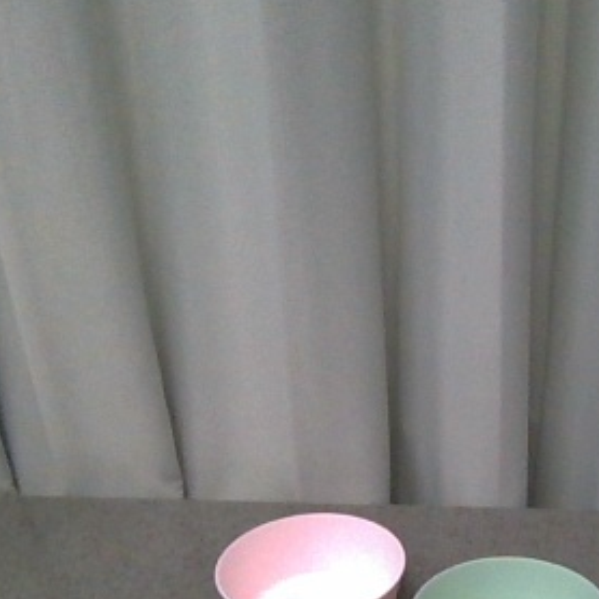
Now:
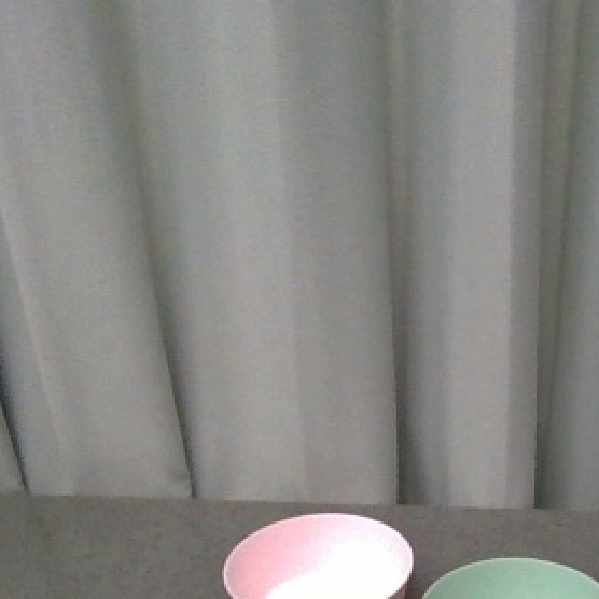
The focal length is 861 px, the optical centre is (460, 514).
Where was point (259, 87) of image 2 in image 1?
[248, 86]
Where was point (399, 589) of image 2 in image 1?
[391, 589]
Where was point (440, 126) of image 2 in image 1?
[430, 125]
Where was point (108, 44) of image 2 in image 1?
[97, 44]
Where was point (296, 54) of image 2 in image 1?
[285, 54]
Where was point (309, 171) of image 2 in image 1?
[299, 170]
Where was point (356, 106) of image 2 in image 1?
[346, 106]
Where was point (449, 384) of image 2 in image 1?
[441, 384]
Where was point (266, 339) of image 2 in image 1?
[257, 339]
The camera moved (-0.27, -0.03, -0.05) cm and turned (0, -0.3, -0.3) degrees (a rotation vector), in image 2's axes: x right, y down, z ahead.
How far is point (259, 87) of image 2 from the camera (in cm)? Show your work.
In image 1: (248, 86)
Lens distortion: small
With the camera's turn undone = (248, 86) rotated by (0, 0.3, 0.3) degrees = (255, 85)
Shift in x = 255 - 259 = -4 px, too small to triangulate
Estimated depth ~ 54.7 cm
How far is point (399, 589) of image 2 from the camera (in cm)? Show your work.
In image 1: (391, 589)
Lens distortion: small
With the camera's turn undone = (391, 589) rotated by (0, 0.3, 0.3) degrees = (395, 589)
Shift in x = 395 - 399 = -4 px, too small to triangulate
Estimated depth ~ 52.7 cm
